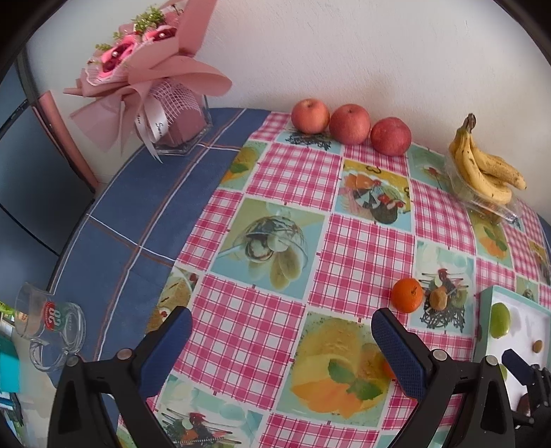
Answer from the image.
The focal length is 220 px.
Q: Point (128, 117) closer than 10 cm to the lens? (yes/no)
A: No.
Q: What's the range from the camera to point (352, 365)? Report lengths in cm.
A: 17.5 cm.
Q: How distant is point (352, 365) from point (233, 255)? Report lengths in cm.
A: 18.3 cm.
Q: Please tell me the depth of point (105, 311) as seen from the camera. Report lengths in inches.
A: 8.5 in.
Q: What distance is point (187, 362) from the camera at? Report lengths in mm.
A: 184 mm.
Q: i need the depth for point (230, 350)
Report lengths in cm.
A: 19.2 cm.
